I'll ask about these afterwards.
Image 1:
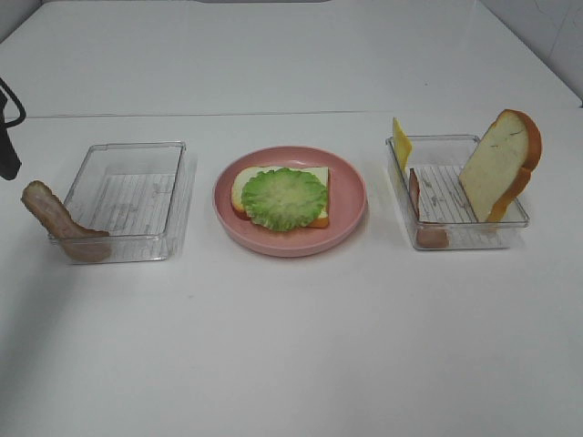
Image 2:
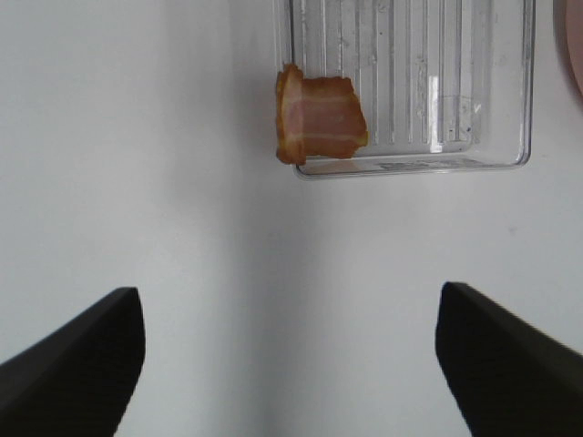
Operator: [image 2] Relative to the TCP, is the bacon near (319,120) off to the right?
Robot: yes
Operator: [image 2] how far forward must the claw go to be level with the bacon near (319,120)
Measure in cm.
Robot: 17 cm
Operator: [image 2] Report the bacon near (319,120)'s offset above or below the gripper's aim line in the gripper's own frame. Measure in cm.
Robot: 2 cm up
